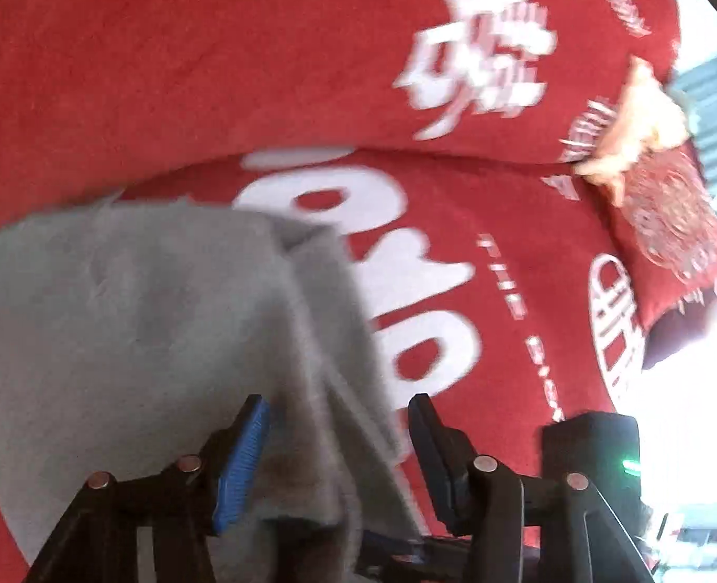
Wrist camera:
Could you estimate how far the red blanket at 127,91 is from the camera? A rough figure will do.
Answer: Roughly 0.10 meters.
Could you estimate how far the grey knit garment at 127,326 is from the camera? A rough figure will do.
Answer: Roughly 0.14 meters.
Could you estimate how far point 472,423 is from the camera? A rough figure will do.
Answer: Roughly 0.22 meters.
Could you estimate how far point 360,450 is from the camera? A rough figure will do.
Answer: Roughly 0.16 meters.
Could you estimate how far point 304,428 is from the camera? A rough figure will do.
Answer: Roughly 0.15 meters.
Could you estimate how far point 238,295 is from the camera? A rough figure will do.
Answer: Roughly 0.16 meters.
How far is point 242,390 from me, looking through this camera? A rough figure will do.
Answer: Roughly 0.15 meters.
